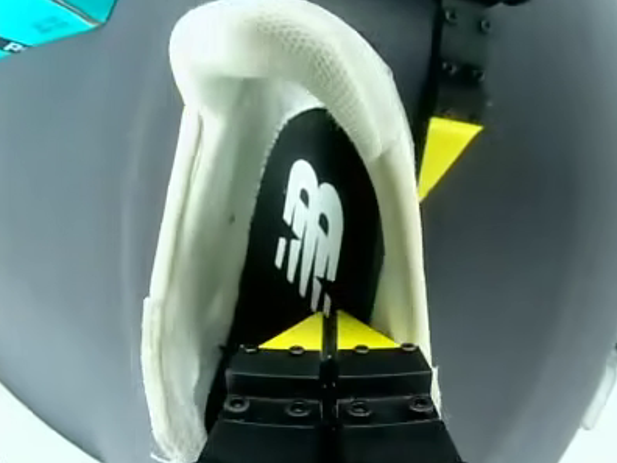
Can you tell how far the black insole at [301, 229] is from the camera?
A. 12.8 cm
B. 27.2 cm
A.
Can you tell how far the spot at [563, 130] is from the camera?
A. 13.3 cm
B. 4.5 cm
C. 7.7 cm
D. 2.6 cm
A.
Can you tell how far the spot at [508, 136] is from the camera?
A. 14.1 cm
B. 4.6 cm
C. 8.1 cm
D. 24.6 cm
A.
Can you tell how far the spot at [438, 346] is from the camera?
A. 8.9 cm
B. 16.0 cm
B.
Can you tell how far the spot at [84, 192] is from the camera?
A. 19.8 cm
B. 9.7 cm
A.
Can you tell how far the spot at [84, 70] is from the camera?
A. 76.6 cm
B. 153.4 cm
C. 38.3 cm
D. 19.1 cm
D.
